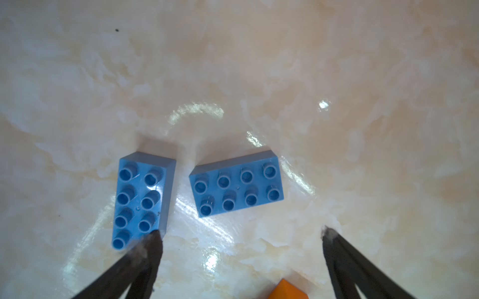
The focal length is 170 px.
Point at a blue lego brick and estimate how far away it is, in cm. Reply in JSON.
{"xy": [238, 183], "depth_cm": 12.1}
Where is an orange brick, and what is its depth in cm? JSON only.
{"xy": [283, 290], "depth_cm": 15.2}
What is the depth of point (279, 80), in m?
0.131
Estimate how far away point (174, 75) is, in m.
0.126
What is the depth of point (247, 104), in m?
0.132
